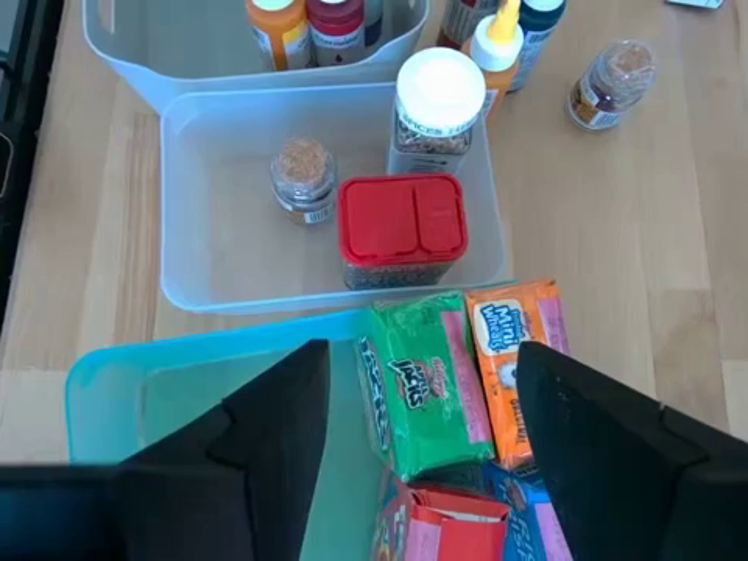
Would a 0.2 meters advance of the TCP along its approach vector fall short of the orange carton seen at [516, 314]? nope
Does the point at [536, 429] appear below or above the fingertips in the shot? below
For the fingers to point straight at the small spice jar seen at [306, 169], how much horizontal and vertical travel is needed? 0.053 meters to the left / 0.012 meters up
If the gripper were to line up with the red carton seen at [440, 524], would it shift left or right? right
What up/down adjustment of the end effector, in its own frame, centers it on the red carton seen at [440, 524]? 0.098 meters down
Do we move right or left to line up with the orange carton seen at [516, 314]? right
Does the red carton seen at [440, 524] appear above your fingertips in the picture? nope
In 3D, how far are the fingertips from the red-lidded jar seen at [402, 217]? about 0.159 meters
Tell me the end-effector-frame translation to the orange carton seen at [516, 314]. 0.045 meters to the right / 0.032 meters down / 0.094 meters forward
